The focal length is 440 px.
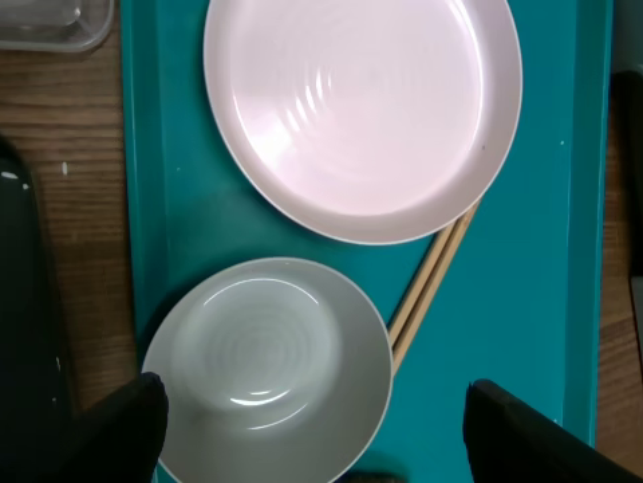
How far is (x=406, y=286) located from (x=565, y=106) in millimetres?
170

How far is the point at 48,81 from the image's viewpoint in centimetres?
20.5

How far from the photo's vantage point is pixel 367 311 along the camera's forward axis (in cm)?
21.5

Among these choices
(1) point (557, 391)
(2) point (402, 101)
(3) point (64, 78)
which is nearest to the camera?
(3) point (64, 78)

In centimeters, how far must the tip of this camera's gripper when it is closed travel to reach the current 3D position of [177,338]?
14.8

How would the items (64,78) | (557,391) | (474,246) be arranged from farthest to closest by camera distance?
(557,391), (474,246), (64,78)

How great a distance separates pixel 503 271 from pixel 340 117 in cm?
15.1

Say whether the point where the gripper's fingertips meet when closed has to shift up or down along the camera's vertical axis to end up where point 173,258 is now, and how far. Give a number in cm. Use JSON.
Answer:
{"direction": "up", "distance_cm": 2.5}

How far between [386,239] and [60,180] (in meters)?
0.169

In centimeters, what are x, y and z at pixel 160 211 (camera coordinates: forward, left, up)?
(22.0, 8.2, 1.5)

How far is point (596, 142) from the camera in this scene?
11.74 inches

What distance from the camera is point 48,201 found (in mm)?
209

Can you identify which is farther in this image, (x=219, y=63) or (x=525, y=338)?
(x=525, y=338)

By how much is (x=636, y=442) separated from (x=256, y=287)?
34.2 centimetres

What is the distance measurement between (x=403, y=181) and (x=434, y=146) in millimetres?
30

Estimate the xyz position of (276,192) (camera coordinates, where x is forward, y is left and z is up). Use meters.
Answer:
(0.228, 0.024, 0.026)

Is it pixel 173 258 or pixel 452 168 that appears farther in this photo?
pixel 452 168

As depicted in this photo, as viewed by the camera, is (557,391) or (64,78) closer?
(64,78)

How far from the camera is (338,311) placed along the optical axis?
0.234m

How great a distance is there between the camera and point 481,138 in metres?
0.270

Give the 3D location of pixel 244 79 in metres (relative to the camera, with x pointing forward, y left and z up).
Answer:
(0.224, 0.040, 0.083)

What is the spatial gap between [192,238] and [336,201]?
0.267ft

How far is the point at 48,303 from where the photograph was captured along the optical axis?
0.209m

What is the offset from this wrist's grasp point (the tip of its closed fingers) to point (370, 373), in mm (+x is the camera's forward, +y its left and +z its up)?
(130, -27, -34)

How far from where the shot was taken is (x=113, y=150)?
21.6 centimetres

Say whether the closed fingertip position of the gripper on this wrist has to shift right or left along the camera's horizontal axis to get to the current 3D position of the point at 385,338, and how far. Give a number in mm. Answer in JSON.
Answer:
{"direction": "right", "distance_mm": 33}

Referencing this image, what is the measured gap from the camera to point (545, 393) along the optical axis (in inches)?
12.40
